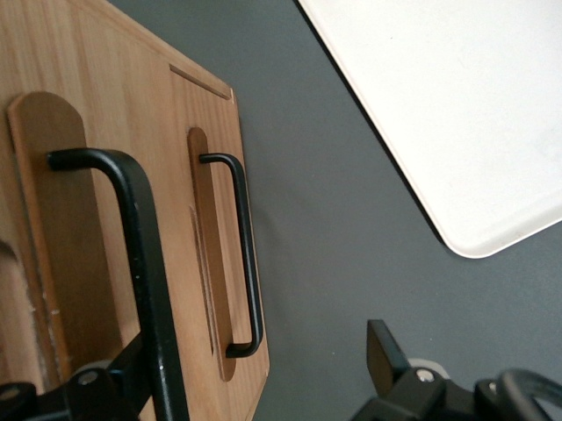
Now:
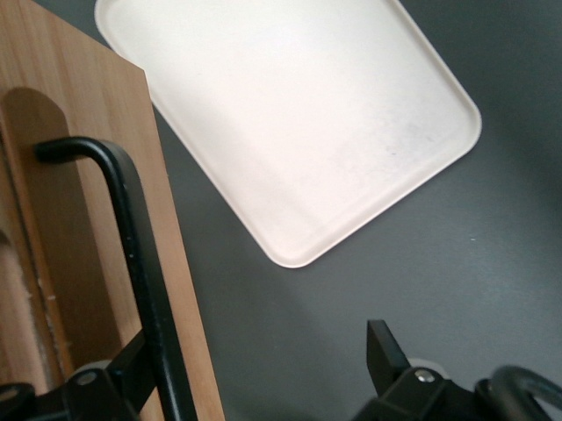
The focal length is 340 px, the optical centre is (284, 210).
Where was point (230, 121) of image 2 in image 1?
[421, 95]
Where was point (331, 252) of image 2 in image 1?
[514, 245]
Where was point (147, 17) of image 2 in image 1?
out of view
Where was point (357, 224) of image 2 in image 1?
[551, 217]
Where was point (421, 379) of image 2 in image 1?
on the gripper
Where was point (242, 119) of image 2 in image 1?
[435, 94]
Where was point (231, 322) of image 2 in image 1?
[389, 310]
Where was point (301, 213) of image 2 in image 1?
[488, 201]
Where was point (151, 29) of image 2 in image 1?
out of view
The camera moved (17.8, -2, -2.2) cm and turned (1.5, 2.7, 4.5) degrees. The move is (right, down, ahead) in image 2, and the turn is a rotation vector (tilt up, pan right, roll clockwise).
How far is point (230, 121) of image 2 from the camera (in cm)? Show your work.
Same point in image 1: (421, 95)
Lens distortion: small
With the camera's turn undone = (421, 95) rotated by (-1.5, -2.7, -4.5) degrees = (393, 97)
Disparity in x = 393 − 230 = 163 px
Pixels from centre = 393 − 284 = 109 px
Depth = (focal length × move right − pixels from centre × move ahead) / disparity = (340 × 17.8 − 109 × (-2.2)) / 163 = (6052 − (-239.8)) / 163 = 6291.8 / 163 = 38.6 cm
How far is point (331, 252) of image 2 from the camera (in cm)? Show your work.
Same point in image 1: (514, 245)
Lens distortion: small
With the camera's turn undone = (514, 245) rotated by (-1.5, -2.7, -4.5) degrees = (494, 236)
Disparity in x = 494 − 331 = 163 px
Pixels from centre = 494 − 284 = 210 px
Depth = (focal length × move right − pixels from centre × move ahead) / disparity = (340 × 17.8 − 210 × (-2.2)) / 163 = (6052 − (-462)) / 163 = 6514 / 163 = 40.0 cm
